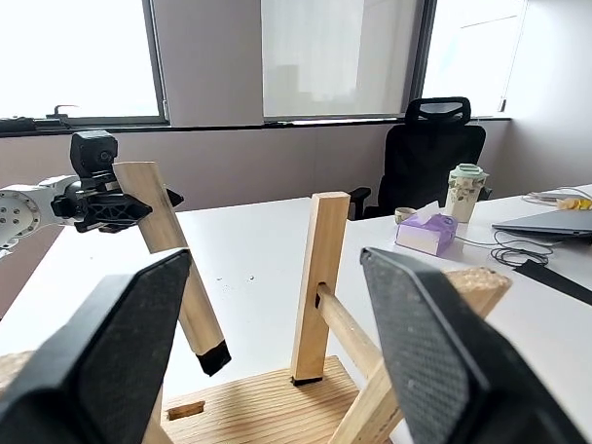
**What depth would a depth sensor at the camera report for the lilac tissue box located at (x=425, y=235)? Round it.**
The lilac tissue box located at (x=425, y=235) sits about 68 centimetres away.

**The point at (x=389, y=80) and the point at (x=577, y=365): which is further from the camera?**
Farther: the point at (x=389, y=80)

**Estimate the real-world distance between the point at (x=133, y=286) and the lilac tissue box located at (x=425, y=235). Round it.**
Roughly 70 centimetres in a straight line.

